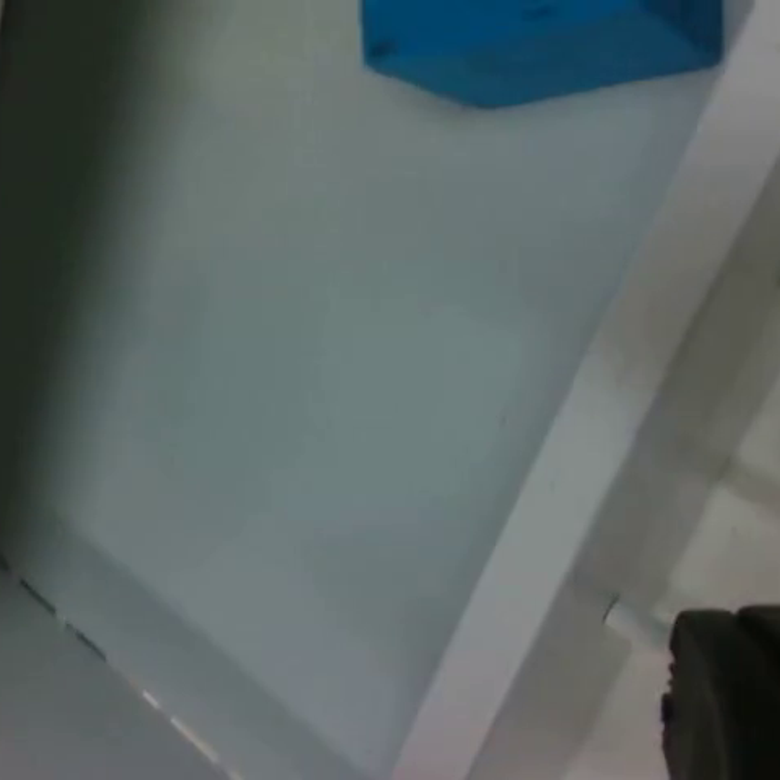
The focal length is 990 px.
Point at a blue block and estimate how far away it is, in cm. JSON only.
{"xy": [535, 34], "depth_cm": 17.0}
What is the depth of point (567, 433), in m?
0.157
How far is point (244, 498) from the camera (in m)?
0.288
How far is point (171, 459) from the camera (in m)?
0.294
